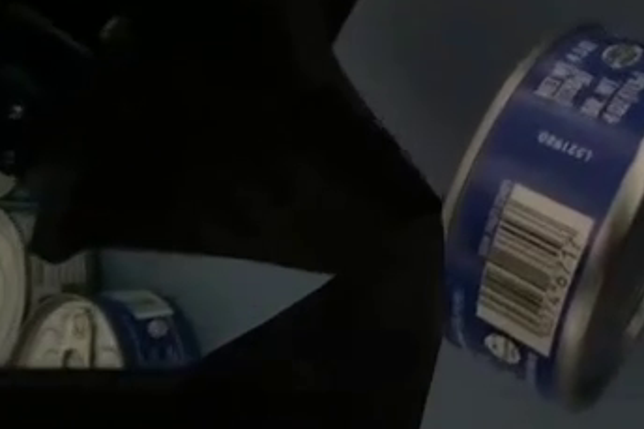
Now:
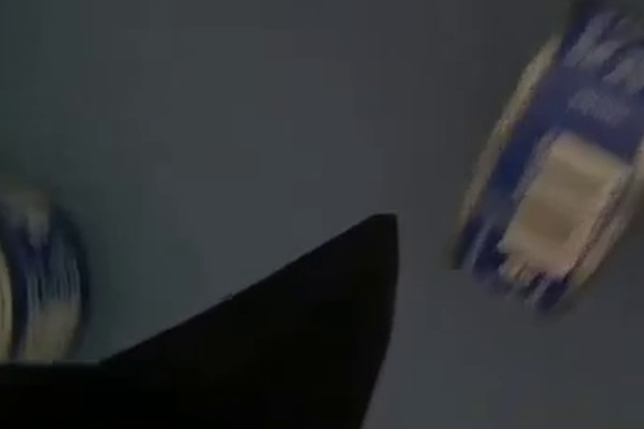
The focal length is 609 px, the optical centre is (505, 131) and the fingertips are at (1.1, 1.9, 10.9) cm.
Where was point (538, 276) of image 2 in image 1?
[523, 350]
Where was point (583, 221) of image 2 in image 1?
[553, 285]
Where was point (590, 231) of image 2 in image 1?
[564, 298]
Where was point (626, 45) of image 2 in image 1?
[601, 75]
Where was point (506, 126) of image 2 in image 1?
[468, 169]
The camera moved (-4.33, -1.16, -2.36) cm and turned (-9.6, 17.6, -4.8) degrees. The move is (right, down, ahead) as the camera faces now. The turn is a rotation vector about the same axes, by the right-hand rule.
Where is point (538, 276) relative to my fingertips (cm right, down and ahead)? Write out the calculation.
Match in image 1: (523, 350)
Lens distortion: small
Corrected for the turn = (523, 350) rotated by (9.6, -17.6, 4.8) degrees = (320, 239)
Shift in x = 320 - 538 = -218 px
Pixels from centre = 320 - 505 = -185 px
Depth = (focal length * move right - pixels from centre * move ahead) / shift = (609 * (-4.33) - (-185) * (-2.36)) / (-218) = (-2636.97 - 436.6) / (-218) = -3073.57 / (-218) = 14.1 cm
Right of the camera = (x - centre x) * depth / focal length = (538 - 505) * 14.1 / 609 = 0.8 cm
Down from the camera = (y - centre y) * depth / focal length = (276 - 131) * 14.1 / 609 = 3.4 cm
From the fingertips = (right, down, depth) - fingertips = (0.8, 3.4, 14.1) - (1.1, 1.9, 10.9) = (-0.3, 1.5, 3.2) cm
Would closing now pinch that exact spot? no
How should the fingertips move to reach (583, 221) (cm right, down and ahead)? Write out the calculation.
Match in image 1: (553, 285)
Lens distortion: small
Corrected for the turn = (553, 285) rotated by (9.6, -17.6, 4.8) degrees = (356, 177)
Shift in x = 356 - 583 = -227 px
Pixels from centre = 356 - 505 = -149 px
Depth = (focal length * move right - pixels from centre * move ahead) / shift = (609 * (-4.33) - (-149) * (-2.36)) / (-227) = (-2636.97 - 351.64) / (-227) = -2988.61 / (-227) = 13.2 cm
Right of the camera = (x - centre x) * depth / focal length = (583 - 505) * 13.2 / 609 = 1.7 cm
Down from the camera = (y - centre y) * depth / focal length = (221 - 131) * 13.2 / 609 = 2.0 cm
From the fingertips = (right, down, depth) - fingertips = (1.7, 2.0, 13.2) - (1.1, 1.9, 10.9) = (0.6, 0.1, 2.3) cm
Would closing now pinch that exact spot? no
